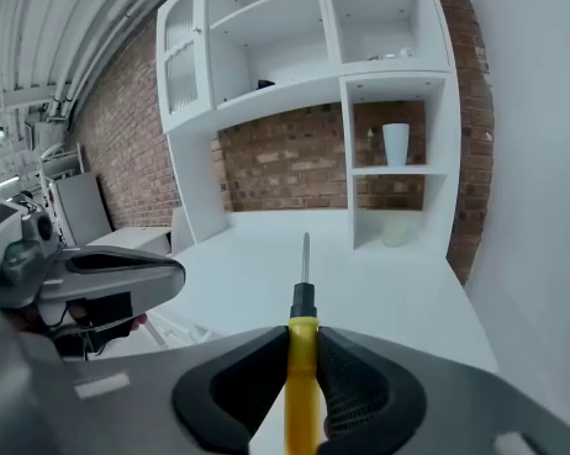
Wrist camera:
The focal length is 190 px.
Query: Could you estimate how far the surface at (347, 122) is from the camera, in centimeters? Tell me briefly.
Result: In this image, the depth of the surface at (347, 122) is roughly 44.2 cm.
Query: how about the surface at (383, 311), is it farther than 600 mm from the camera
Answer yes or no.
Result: No.
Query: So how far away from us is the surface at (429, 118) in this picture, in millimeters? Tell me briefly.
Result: From the lens, the surface at (429, 118) is about 461 mm away.
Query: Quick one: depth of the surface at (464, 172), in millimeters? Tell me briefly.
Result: In camera coordinates, the surface at (464, 172) has a depth of 566 mm.
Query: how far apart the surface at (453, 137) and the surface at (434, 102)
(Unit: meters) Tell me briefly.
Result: The surface at (453, 137) and the surface at (434, 102) are 0.154 m apart.
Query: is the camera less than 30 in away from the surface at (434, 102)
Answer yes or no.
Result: Yes.
